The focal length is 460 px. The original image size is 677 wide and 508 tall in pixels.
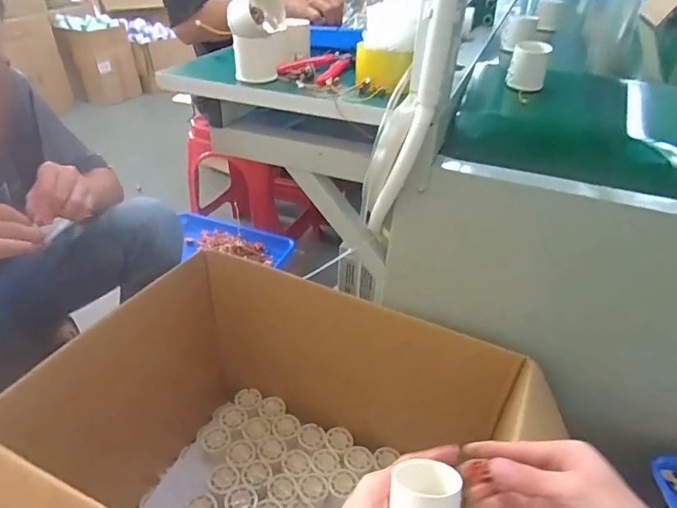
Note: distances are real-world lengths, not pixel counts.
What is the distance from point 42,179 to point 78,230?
25.3cm

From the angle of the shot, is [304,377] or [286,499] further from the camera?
[304,377]

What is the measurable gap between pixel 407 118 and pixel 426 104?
25mm

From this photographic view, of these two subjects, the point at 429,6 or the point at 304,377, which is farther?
the point at 304,377

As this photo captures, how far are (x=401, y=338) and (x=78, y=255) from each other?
24.62 inches

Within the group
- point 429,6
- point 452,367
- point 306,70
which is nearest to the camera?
point 429,6

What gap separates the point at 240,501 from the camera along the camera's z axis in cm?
76.8

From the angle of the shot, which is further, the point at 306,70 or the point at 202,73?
the point at 202,73

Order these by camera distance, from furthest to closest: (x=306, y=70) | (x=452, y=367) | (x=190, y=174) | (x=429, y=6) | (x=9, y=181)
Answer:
(x=190, y=174), (x=9, y=181), (x=452, y=367), (x=306, y=70), (x=429, y=6)

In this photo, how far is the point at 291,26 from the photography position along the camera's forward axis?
714 mm

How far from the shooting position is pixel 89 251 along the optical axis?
34.40 inches

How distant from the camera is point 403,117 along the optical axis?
22.00 inches

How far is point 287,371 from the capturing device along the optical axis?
0.942 metres

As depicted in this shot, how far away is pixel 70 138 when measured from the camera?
2.881 feet

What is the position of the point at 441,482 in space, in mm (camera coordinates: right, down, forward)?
(78, 173, 332)

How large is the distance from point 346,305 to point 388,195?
243 mm

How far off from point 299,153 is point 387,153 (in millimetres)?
146

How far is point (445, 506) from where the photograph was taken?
0.320m

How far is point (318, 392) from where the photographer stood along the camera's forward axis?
930 mm

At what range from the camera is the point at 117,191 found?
948 millimetres

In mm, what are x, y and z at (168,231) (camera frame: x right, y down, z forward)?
(-309, -37, 853)

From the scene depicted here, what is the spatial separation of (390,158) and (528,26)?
1.680ft

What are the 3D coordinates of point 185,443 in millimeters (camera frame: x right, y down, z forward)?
(-310, 385, 902)
